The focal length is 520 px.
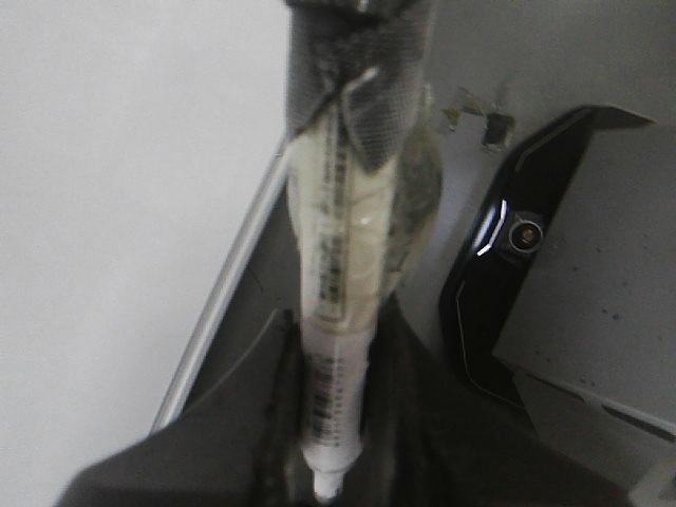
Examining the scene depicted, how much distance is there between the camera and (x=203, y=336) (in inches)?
13.64

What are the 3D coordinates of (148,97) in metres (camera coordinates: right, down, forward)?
(-0.101, -0.070, 0.275)

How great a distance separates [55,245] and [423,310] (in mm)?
780

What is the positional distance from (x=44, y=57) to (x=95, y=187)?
0.216ft

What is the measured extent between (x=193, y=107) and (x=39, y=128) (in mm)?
80

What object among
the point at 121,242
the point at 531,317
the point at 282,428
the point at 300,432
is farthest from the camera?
the point at 531,317

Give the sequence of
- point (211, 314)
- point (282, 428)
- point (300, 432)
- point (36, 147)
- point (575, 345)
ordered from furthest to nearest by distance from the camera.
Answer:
1. point (575, 345)
2. point (211, 314)
3. point (36, 147)
4. point (300, 432)
5. point (282, 428)

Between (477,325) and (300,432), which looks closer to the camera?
(300,432)

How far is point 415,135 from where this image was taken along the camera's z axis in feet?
0.254

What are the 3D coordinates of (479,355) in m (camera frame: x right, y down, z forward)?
(0.228, 0.204, 0.846)

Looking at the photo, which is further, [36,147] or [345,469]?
[36,147]

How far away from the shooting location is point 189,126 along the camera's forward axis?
0.296 meters

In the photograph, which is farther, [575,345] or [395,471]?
[575,345]

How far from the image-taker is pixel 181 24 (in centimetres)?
27.4

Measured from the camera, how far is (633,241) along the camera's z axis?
0.579 meters

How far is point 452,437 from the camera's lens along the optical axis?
2.67 inches

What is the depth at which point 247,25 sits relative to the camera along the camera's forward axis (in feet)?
0.988

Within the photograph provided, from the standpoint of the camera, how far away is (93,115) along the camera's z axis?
259mm

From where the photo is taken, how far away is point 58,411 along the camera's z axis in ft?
0.963

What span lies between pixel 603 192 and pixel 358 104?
2.277ft

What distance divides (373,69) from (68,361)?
285 millimetres

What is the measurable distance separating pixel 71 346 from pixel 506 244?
26.79 inches

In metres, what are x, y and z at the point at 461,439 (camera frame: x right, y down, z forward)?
(0.016, 0.027, 0.067)
